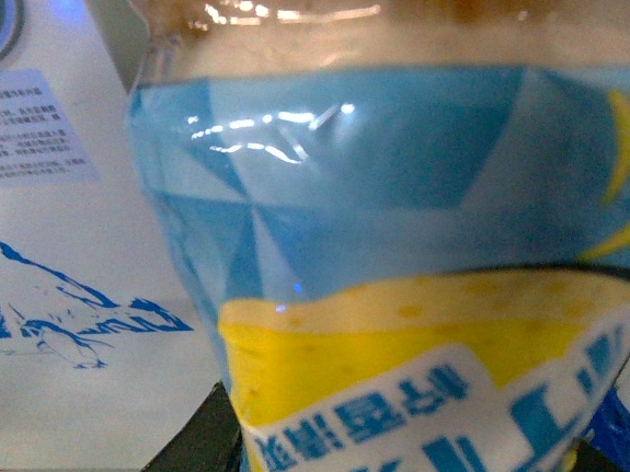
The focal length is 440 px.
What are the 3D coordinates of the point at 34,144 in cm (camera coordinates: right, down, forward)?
(-14.8, -4.8, 23.0)

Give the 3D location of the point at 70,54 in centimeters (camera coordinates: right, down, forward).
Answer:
(-10.9, -8.1, 19.4)

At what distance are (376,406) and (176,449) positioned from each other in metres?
0.03

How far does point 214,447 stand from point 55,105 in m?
0.21

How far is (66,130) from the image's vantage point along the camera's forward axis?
223mm

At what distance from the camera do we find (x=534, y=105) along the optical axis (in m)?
0.10

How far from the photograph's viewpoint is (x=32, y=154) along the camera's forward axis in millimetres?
235

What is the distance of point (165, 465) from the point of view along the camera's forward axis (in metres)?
0.06

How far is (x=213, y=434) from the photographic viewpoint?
68 mm

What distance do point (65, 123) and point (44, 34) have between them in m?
0.04

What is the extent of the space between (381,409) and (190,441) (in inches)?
1.18

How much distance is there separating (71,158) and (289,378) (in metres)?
0.22

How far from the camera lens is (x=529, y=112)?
0.10 metres

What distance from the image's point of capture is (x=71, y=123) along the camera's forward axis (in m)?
0.22

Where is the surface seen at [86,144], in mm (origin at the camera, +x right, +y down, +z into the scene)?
(-120, -48, 228)

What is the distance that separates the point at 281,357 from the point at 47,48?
0.20 meters

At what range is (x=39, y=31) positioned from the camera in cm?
18.8

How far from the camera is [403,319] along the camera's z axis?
6.9 cm
